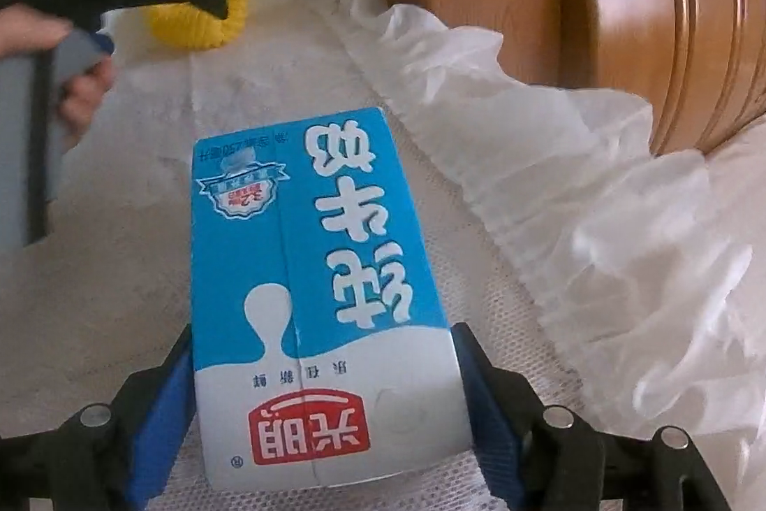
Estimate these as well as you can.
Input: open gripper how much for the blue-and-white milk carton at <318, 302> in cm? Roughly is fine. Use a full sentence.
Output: To grasp the blue-and-white milk carton at <318, 302>, the gripper must open about 6cm.
